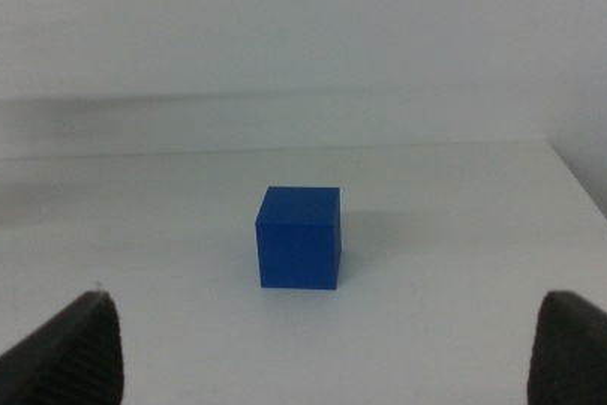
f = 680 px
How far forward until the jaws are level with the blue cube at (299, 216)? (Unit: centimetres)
around 28.7 cm
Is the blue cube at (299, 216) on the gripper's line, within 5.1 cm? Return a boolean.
false
